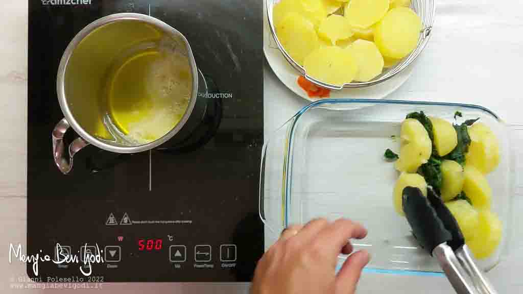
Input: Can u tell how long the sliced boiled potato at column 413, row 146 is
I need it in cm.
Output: 5.8 cm.
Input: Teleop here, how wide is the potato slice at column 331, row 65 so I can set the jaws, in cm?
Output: 4.2 cm.
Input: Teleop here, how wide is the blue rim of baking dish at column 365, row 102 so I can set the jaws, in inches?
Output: 7.7 in.
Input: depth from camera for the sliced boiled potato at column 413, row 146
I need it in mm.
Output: 577 mm.
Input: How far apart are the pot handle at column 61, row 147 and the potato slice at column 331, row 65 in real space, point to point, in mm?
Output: 305 mm.
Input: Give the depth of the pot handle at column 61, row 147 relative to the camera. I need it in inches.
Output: 21.7 in.
